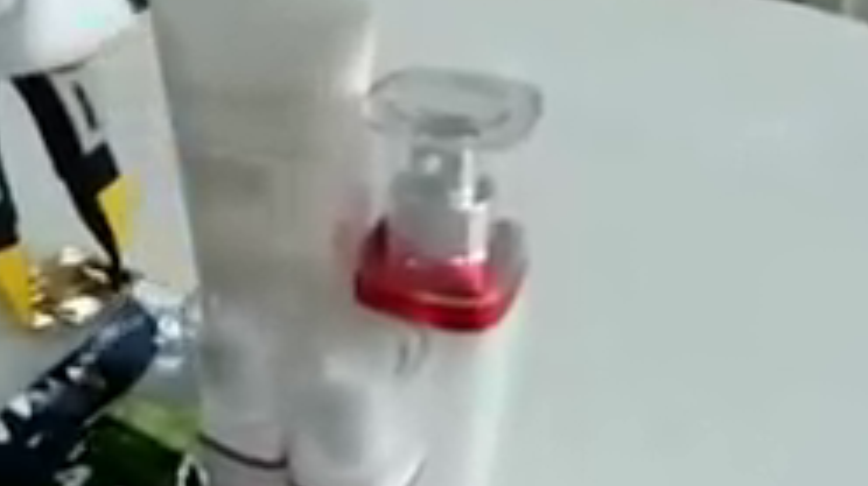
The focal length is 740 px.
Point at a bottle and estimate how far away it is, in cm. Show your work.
Location: (446, 256)
Edge pixels: (379, 318), (516, 329)
Apparent span = √((516 - 379)² + (329 - 318)²) = 137 px
Actual span ≈ 3.2 cm
Distance from the camera = focal length × actual span / apparent span = 740 × 3.2 / 137 = 17.3 cm
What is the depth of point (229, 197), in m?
0.181
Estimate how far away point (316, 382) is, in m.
0.160
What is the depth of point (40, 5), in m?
0.249
